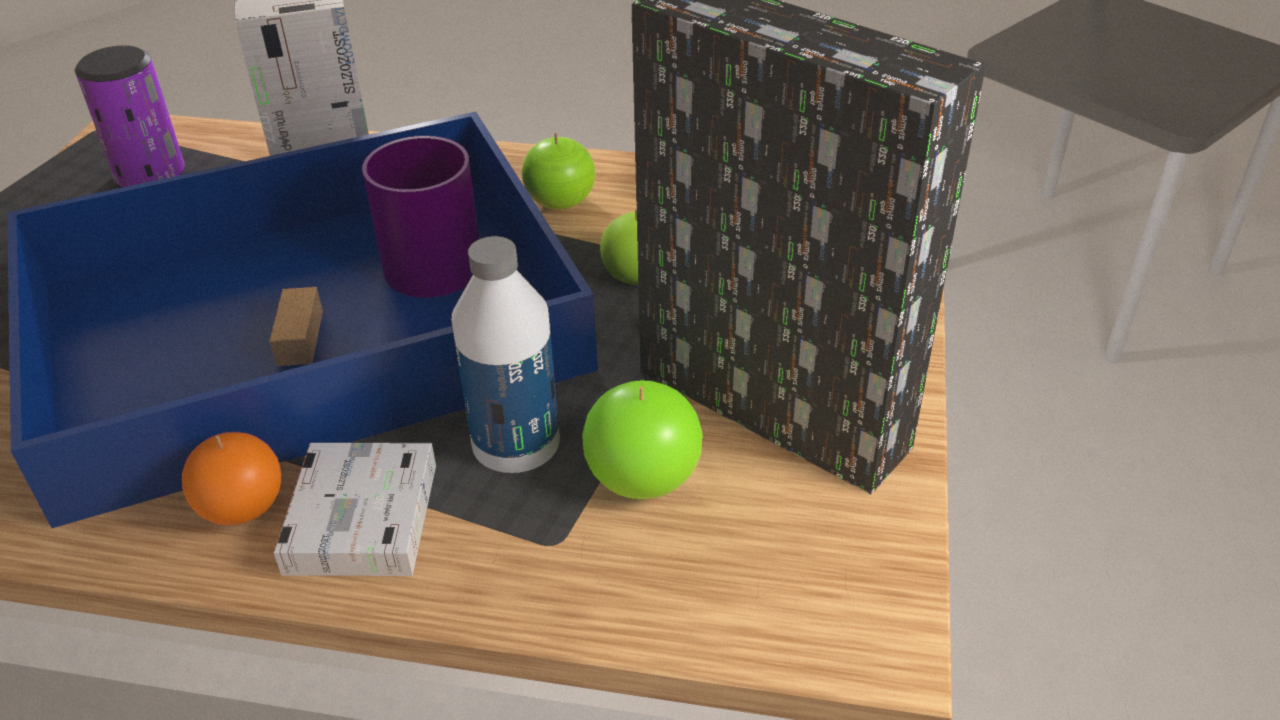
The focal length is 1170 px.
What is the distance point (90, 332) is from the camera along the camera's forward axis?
951 mm

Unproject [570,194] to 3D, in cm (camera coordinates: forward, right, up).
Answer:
(104.7, -6.2, 14.9)

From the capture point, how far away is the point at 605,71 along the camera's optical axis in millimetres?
2978

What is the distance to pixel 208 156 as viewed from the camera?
1.163 meters

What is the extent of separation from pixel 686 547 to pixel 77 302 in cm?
57.2

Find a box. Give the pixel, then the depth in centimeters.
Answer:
[796, 220], 71.3 centimeters

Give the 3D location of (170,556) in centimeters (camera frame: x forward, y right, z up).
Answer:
(77.5, -31.2, -13.1)

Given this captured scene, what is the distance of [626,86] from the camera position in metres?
2.915

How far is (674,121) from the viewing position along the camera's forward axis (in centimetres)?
73.7

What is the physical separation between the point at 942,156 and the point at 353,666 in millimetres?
1269

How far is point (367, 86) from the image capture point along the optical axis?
2941mm

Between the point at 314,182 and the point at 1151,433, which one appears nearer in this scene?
the point at 314,182

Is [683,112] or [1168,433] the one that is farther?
[1168,433]

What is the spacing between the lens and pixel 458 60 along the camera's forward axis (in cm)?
304.0

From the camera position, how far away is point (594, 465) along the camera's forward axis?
0.777 m

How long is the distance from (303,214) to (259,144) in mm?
170

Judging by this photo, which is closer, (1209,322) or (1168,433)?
(1168,433)

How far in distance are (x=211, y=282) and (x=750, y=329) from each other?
49.0cm
